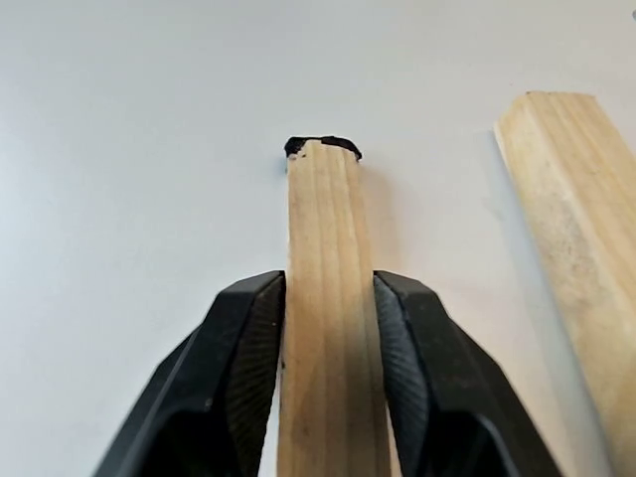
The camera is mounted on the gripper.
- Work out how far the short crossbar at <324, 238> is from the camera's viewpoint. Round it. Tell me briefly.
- That's 10 centimetres.
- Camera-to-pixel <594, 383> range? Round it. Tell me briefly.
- 9 centimetres or so.
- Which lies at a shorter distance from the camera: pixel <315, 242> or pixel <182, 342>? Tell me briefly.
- Pixel <182, 342>.
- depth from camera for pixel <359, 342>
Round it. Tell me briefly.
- Close to 9 centimetres.
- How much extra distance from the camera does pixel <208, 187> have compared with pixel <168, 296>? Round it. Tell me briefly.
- 2 centimetres.
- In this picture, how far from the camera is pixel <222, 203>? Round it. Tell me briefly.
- About 12 centimetres from the camera.
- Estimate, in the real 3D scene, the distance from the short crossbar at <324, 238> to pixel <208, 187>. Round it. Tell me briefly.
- I'd say 6 centimetres.
